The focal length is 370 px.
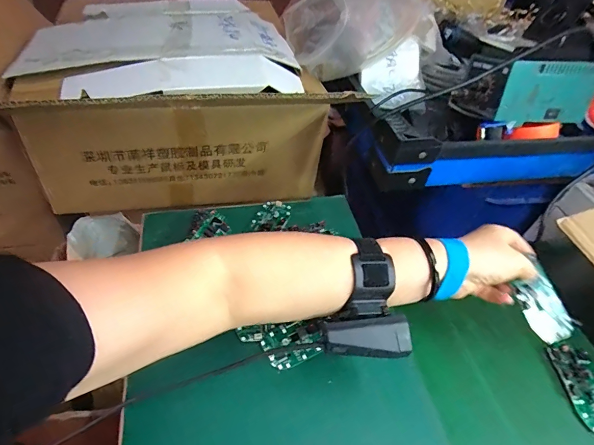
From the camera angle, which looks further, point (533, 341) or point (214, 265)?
point (533, 341)

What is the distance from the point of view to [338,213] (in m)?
0.578

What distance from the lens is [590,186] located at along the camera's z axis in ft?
2.175

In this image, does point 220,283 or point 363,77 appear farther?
point 363,77

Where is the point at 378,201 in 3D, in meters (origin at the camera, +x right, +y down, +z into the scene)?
(0.127, -0.032, 0.618)

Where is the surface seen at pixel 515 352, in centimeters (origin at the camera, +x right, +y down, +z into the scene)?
(24.0, 14.6, 43.3)

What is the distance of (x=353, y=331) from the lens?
0.311m

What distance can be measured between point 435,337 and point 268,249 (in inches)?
9.37

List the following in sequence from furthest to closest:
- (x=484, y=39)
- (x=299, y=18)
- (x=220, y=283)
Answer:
(x=299, y=18) → (x=484, y=39) → (x=220, y=283)

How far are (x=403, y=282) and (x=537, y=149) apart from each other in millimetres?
408

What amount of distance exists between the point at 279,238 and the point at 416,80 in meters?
0.450

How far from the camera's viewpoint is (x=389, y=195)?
1.993 feet

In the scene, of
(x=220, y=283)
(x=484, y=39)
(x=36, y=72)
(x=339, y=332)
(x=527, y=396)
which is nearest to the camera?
(x=220, y=283)

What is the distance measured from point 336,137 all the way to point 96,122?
39.9 centimetres

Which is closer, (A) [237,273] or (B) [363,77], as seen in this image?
(A) [237,273]

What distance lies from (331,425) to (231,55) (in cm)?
51.0

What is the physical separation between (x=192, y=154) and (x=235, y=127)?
0.087 m

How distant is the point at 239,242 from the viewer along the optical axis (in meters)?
0.294

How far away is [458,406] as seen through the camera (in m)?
0.384

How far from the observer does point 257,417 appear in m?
0.345

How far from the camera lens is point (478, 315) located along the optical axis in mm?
448

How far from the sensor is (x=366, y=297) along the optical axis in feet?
1.048

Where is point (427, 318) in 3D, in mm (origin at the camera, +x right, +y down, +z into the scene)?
(144, 109, 429)
